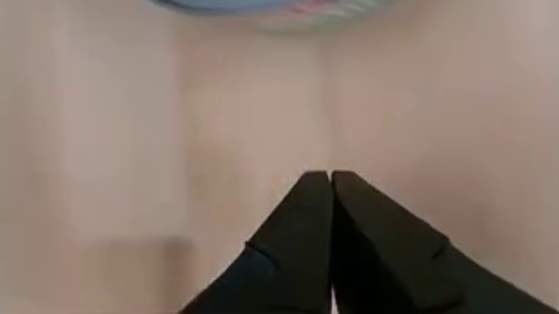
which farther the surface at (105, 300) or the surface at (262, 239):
The surface at (105, 300)
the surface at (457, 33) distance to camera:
0.12 m
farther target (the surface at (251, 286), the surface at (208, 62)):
The surface at (208, 62)
